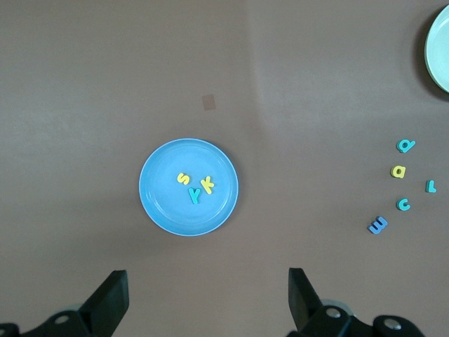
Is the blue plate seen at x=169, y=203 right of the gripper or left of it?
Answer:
left
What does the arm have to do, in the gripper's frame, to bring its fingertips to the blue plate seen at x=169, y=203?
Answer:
left: 10.9 cm, down: 3.9 cm and forward: 39.5 cm
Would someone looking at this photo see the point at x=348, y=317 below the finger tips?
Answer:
yes
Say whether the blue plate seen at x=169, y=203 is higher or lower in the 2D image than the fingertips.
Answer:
higher
